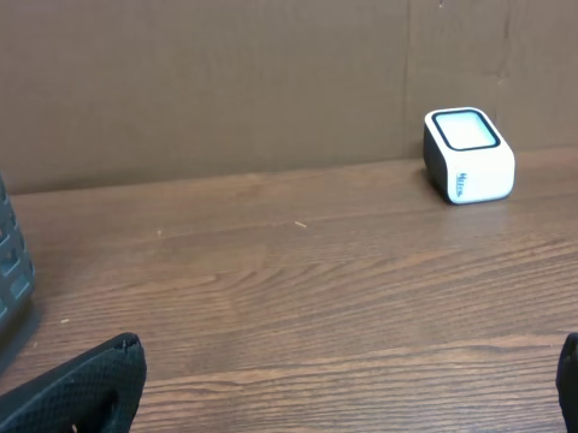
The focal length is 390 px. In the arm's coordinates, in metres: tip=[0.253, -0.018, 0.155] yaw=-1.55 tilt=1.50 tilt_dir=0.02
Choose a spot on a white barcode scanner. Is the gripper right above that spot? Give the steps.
White barcode scanner: pixel (467, 152)
Spot straight below the gripper: below the picture
Error right in the picture: about 0.147 m
Error up in the picture: about 0.390 m
Picture right, in the arm's axes = (cos(yaw), sin(yaw)) = (cos(-1.55), sin(-1.55)) = (0.021, -1.000)
Picture up, in the arm's axes = (-sin(yaw), cos(yaw)) = (1.000, 0.021)
Move = error right * picture right + error up * picture up = 0.147 * (0.021, -1.000) + 0.390 * (1.000, 0.021) = (0.393, -0.139) m
Goal = tip + move = (0.253, -0.018) + (0.393, -0.139) = (0.646, -0.157) m
Length of the move = sqrt(0.393^2 + (-0.139)^2) = 0.417 m
Lined up (within 0.02 m)? 0.417 >= 0.02, so no
